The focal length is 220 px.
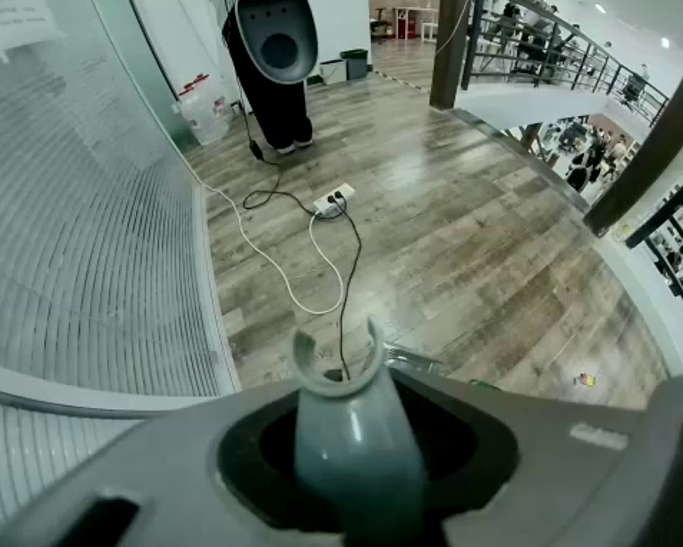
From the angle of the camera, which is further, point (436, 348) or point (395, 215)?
point (395, 215)

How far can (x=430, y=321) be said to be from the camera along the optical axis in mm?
750

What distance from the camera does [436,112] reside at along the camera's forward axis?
1.424 m

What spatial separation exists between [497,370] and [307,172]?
4.453 ft

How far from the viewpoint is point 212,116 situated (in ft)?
5.029

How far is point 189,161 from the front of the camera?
5.244ft

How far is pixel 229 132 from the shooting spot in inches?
67.22

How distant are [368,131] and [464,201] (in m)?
0.874

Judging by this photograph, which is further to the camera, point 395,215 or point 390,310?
point 395,215

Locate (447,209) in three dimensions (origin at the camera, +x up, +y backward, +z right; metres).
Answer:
(0.312, -0.960, 0.515)

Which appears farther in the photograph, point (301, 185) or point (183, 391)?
point (301, 185)

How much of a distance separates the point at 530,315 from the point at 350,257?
79.3 cm

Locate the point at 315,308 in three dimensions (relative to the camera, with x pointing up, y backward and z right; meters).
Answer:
(-0.137, -0.840, -0.101)

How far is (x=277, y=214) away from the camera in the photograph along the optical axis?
43.32 inches

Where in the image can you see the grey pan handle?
(345, 405)

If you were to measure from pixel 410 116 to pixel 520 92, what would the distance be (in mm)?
1582

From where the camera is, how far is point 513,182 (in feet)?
3.252

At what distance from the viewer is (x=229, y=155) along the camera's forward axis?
1.485 metres
